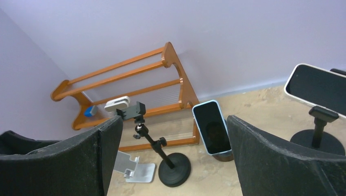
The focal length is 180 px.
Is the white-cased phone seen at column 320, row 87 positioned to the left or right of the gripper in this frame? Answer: From what I can see, right.
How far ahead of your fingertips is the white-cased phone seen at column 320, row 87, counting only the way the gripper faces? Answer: About 12.3 centimetres.
